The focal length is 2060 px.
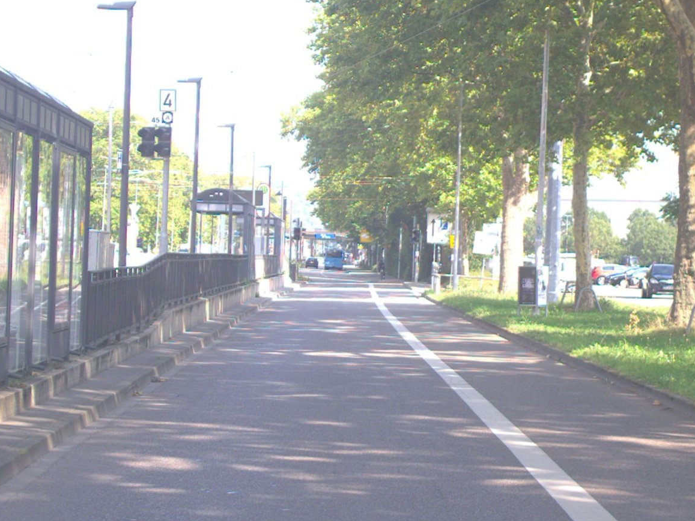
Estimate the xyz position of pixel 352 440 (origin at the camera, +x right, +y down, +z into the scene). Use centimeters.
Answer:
(5, 144, 1650)

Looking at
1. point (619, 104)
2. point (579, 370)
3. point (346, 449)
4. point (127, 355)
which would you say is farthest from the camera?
point (619, 104)

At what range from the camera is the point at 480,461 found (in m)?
15.0

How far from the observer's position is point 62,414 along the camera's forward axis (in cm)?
1716

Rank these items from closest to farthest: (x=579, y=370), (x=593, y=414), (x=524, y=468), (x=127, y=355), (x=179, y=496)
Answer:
(x=179, y=496), (x=524, y=468), (x=593, y=414), (x=127, y=355), (x=579, y=370)

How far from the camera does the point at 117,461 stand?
14.6 m

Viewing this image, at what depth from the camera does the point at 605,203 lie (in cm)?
5369

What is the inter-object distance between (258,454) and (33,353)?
3.51 m

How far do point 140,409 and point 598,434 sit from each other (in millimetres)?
4765

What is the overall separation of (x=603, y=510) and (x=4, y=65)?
6.17m

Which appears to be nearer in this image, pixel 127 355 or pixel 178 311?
pixel 127 355

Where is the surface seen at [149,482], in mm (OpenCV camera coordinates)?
(-1286, 1434, 13348)

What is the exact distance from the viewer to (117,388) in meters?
20.6

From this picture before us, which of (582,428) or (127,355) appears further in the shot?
(127,355)

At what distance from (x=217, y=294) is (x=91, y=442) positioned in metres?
26.5

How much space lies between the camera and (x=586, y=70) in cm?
4988

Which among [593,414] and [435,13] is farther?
[435,13]

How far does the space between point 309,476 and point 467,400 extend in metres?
7.47

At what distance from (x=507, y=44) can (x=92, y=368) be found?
2965cm

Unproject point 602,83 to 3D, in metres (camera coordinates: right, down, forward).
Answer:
(6.65, -4.58, 53.71)

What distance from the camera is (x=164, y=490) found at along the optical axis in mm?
13053

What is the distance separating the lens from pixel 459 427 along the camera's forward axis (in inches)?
703

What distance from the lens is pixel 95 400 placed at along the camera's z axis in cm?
1874
